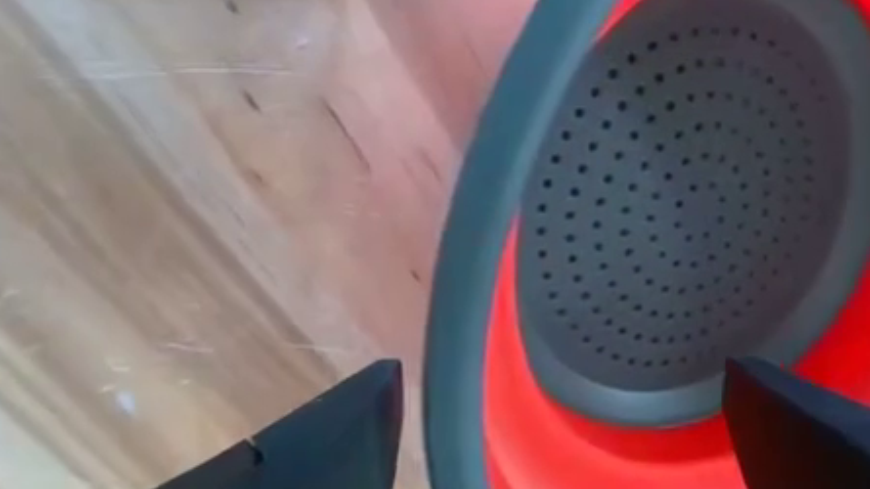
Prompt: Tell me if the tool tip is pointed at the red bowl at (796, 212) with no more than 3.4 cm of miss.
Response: No.

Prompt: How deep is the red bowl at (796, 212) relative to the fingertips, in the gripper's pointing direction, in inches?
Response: 3.7

